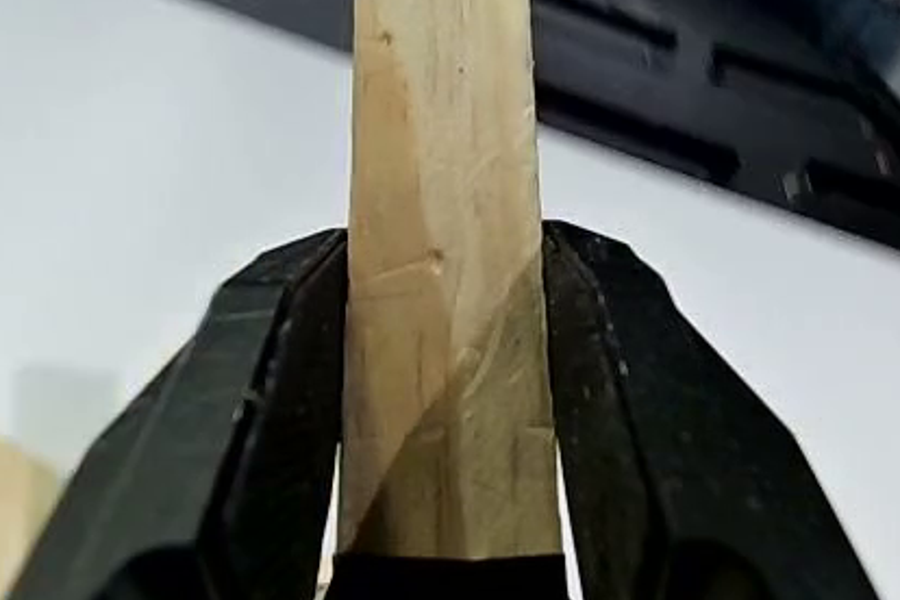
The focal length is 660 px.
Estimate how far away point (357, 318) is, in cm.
9.1
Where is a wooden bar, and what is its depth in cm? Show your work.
Location: (444, 109)
Opposite edges: (353, 152), (535, 152)
Span in the image = 535 - 353 = 182 px
Physical span: about 2.7 cm
Distance = focal length * physical span / span in the image = 660 * 2.7 / 182 = 9.8 cm
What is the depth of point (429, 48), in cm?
10.4
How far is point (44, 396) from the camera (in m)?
0.205
